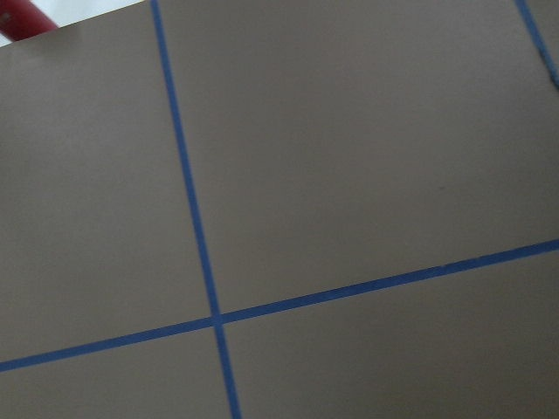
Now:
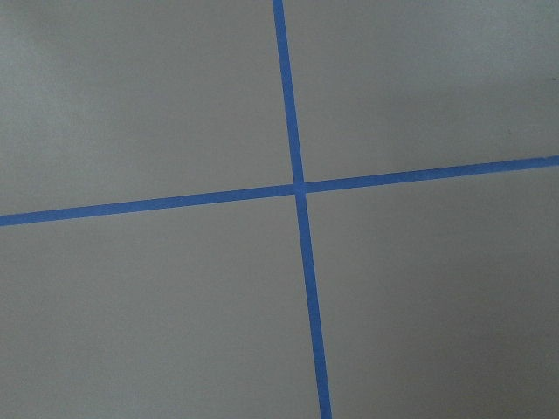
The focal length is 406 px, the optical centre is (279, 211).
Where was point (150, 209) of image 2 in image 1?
[92, 352]
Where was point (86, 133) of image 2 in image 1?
[37, 289]
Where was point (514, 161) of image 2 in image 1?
[412, 273]
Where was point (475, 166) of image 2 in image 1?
[375, 282]
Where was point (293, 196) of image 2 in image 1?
[211, 328]
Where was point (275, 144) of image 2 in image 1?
[193, 281]
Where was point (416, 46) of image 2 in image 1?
[310, 175]
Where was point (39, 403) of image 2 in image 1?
out of view
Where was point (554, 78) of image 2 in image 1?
[443, 187]
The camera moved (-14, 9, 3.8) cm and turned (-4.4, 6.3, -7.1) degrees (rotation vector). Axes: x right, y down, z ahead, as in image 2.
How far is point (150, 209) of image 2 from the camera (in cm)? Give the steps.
Same point in image 1: (92, 352)
Lens distortion: small
Without the rotation = (92, 352) rotated by (4.4, -6.3, 7.1) degrees = (25, 298)
Parallax in x = 25 - 150 = -125 px
Pixels from centre = 25 - 279 = -254 px
Depth = (focal length * move right - pixels from centre * move ahead) / parallax = (406 * (-14) - (-254) * 3.8) / (-125) = (-5684 - (-965.2)) / (-125) = -4718.8 / (-125) = 37.8 cm
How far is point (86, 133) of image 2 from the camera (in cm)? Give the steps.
Same point in image 1: (37, 289)
Lens distortion: small
Without the rotation = (37, 289) rotated by (4.4, -6.3, 7.1) degrees = (-32, 227)
Parallax in x = -32 - 86 = -118 px
Pixels from centre = -32 - 279 = -311 px
Depth = (focal length * move right - pixels from centre * move ahead) / parallax = (406 * (-14) - (-311) * 3.8) / (-118) = (-5684 - (-1181.8)) / (-118) = -4502.2 / (-118) = 38.2 cm
